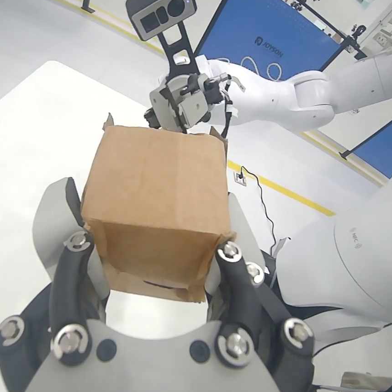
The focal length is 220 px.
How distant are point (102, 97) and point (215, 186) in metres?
0.66

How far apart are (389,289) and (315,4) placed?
4.40 meters

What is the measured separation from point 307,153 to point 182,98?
10.981ft

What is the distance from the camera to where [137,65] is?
7.199 ft

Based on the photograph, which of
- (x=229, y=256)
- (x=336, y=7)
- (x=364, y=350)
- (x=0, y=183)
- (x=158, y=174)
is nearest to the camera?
(x=229, y=256)

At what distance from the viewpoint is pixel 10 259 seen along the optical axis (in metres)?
0.28

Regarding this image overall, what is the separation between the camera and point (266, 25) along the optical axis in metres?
2.57

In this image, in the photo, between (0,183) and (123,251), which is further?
(0,183)

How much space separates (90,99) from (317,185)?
2.74 meters

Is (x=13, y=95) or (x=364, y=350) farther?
(x=364, y=350)

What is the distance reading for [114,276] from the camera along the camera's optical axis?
0.11 metres

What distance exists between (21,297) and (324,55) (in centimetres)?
360.1

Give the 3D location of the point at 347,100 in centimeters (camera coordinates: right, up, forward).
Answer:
(27.7, 17.5, 44.0)

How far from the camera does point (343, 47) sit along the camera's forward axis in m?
2.74

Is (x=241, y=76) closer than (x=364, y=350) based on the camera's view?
Yes

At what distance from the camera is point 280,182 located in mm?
2338

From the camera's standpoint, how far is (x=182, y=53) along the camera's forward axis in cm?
29.0

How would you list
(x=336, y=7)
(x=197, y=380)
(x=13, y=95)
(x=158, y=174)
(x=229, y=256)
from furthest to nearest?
(x=336, y=7) > (x=13, y=95) > (x=158, y=174) > (x=229, y=256) > (x=197, y=380)

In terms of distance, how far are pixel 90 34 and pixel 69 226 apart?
2.83 m

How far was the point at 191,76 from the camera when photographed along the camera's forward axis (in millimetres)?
232

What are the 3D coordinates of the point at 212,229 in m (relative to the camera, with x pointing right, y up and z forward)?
(0.007, -0.015, 0.100)

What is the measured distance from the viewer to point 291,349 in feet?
0.23

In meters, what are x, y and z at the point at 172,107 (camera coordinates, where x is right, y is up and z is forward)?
(-0.021, 0.078, 0.194)
